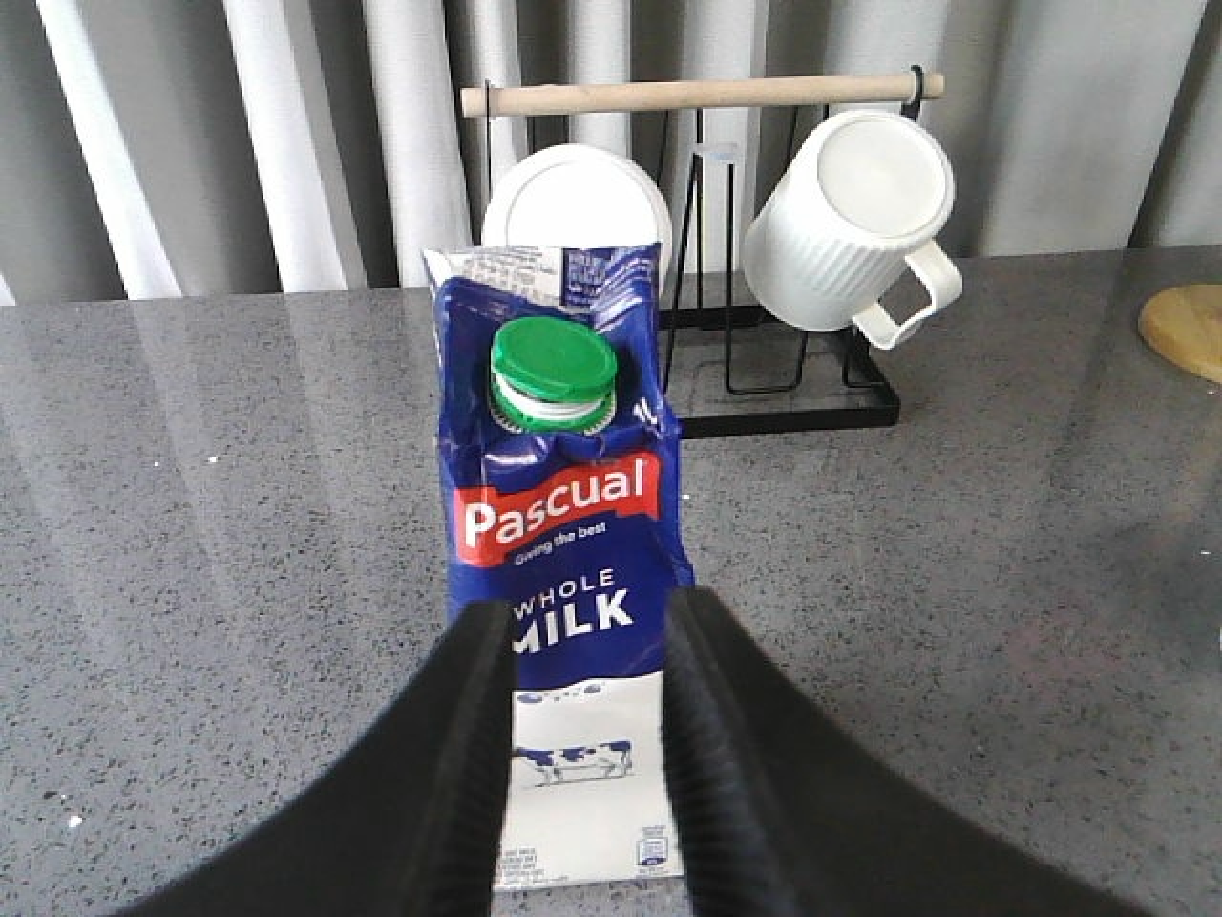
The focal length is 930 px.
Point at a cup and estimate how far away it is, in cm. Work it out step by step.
Pixel: (854, 214)
Endpoints: (810, 329), (933, 138)
Apparent size = √((933 − 810)² + (329 − 138)²) = 227 px
Real size ≈ 11.1 cm
Depth = focal length × real size / apparent size = 930 × 11.1 / 227 = 45.5 cm
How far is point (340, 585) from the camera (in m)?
0.424
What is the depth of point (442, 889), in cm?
7.1
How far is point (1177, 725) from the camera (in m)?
0.361
